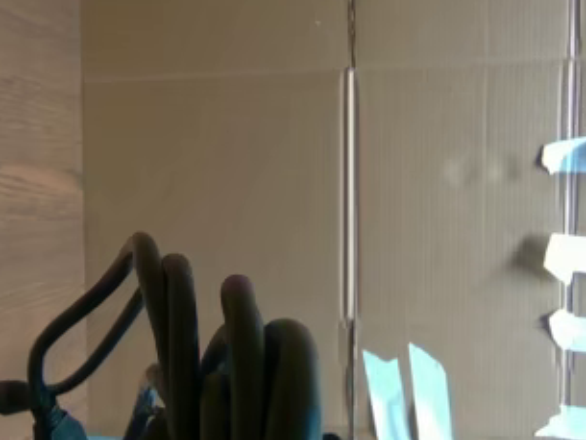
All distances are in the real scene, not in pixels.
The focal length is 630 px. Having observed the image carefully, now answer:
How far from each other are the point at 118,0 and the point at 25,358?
22.66 inches

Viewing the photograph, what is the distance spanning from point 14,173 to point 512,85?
70.6cm

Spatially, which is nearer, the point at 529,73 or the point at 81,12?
the point at 529,73

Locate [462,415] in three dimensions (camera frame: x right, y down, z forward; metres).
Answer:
(0.254, 0.298, 0.975)

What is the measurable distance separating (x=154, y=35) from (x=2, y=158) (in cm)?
34.0

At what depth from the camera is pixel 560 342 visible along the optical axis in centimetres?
95.1

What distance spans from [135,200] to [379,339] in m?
0.445

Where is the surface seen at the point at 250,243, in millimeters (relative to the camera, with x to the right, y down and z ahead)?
(-69, 37, 990)

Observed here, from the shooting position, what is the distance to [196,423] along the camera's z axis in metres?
0.079

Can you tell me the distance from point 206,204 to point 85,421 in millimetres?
429

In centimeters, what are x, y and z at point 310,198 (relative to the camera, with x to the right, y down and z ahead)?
(2.4, -3.2, 97.5)

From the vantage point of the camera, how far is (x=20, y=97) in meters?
0.812

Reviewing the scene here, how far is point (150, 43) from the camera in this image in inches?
38.84

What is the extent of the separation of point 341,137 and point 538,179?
0.947 ft

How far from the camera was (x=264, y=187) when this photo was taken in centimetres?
98.1

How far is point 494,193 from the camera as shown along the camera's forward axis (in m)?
0.946

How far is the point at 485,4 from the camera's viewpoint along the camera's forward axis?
0.932 meters

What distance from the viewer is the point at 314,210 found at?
97.5 centimetres

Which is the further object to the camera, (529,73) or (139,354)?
(139,354)

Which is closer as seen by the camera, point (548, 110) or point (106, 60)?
point (548, 110)

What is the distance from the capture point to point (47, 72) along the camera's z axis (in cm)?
88.4
